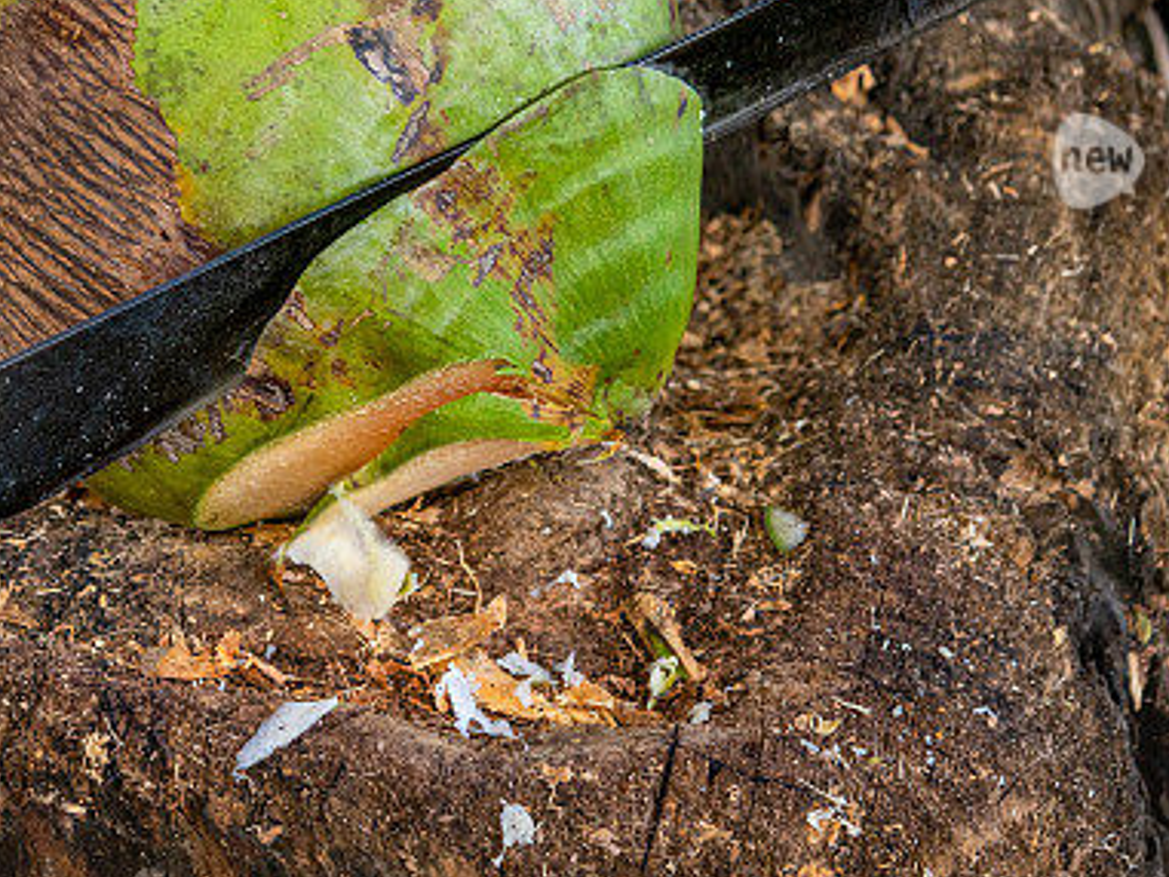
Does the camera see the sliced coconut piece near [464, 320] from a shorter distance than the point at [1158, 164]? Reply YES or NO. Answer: YES.
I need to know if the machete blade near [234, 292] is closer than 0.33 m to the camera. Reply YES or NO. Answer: NO.
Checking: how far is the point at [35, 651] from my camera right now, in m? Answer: 0.680 m.
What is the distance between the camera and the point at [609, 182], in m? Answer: 0.693 m.
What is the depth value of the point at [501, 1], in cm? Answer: 69.1 cm.
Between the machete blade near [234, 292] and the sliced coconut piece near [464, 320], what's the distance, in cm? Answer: 5.7 cm.
